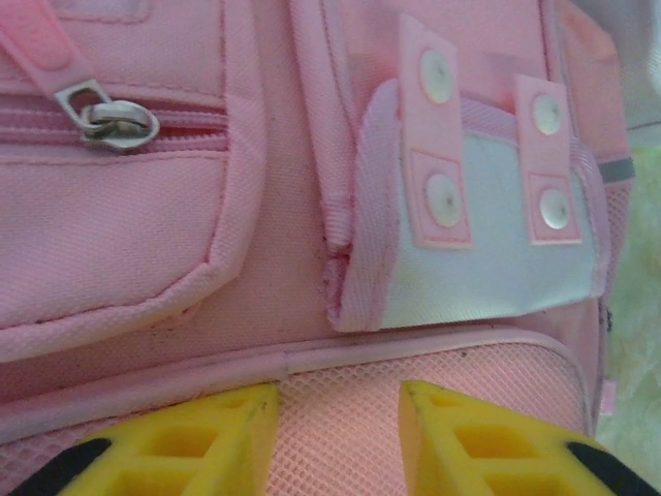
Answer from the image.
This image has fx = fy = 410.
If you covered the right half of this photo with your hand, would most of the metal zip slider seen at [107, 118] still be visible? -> yes
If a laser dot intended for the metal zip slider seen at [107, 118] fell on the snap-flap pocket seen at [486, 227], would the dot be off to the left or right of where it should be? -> right
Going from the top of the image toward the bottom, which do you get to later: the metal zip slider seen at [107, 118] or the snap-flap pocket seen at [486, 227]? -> the snap-flap pocket
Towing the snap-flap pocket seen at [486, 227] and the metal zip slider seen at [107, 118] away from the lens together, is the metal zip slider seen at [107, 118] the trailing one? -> yes
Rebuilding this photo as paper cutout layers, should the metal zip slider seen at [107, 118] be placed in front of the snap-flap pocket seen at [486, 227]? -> yes
